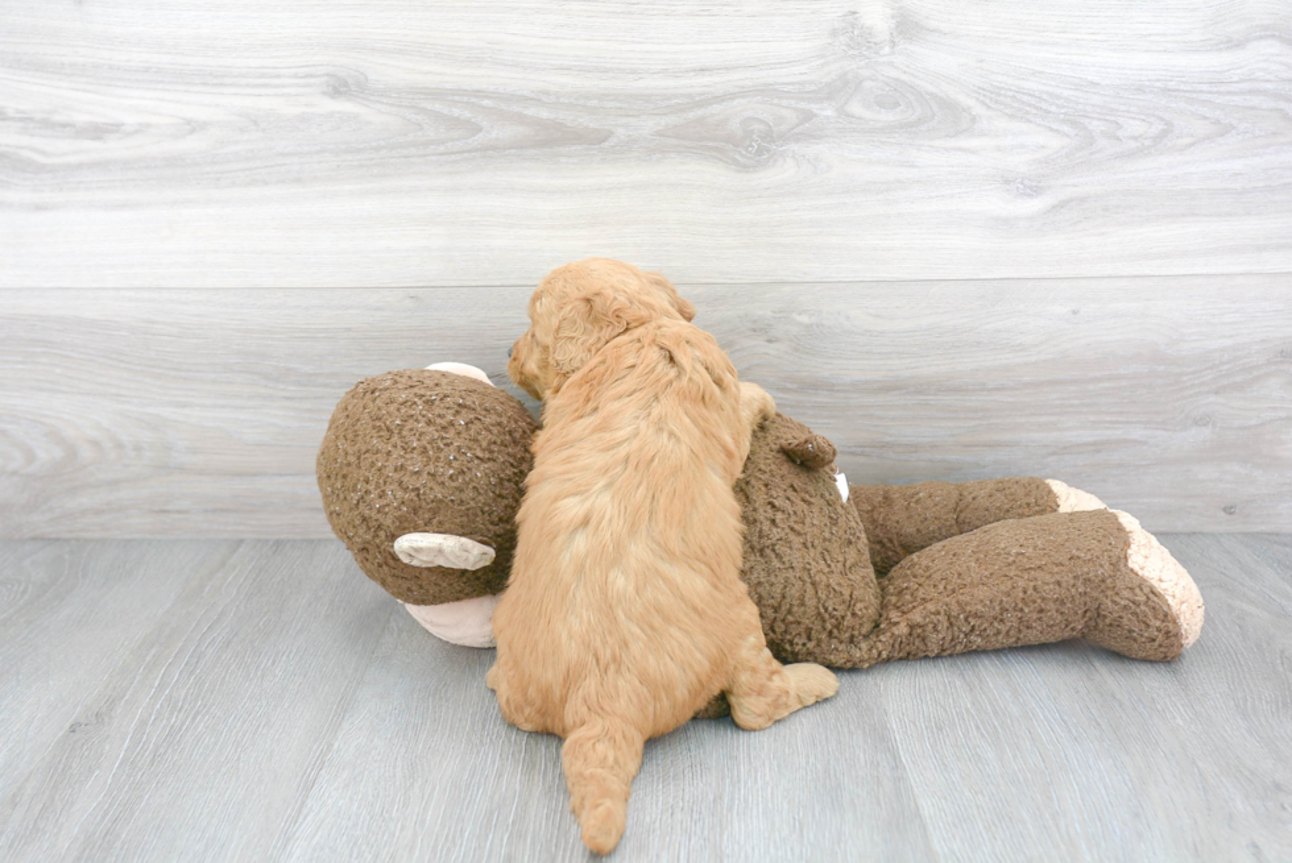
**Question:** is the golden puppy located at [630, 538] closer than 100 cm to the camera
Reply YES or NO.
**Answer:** YES

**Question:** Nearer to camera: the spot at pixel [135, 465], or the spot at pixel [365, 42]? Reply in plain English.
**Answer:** That's the spot at pixel [365, 42].

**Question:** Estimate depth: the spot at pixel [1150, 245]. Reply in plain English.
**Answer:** Depth: 82.7 cm.

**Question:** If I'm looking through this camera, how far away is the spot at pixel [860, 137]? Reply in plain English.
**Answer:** About 80.0 cm from the camera.

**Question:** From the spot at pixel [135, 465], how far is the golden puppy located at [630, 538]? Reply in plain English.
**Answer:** 51.8 cm or so.

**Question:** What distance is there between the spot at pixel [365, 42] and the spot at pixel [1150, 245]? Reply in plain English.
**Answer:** Close to 61.7 cm.

